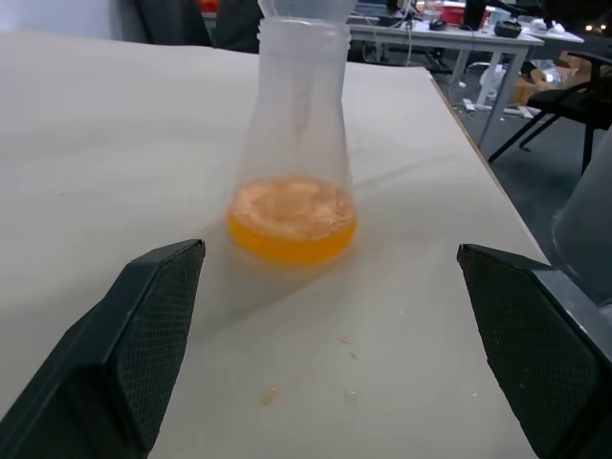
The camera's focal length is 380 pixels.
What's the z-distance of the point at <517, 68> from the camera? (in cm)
Around 125.7 centimeters.
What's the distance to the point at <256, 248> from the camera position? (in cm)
Around 22.6 centimeters.
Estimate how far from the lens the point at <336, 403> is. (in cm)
Around 15.5 centimeters.
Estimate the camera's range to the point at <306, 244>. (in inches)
Around 8.6 inches.
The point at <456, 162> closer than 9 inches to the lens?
No.
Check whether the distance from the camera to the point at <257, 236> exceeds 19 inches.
No.
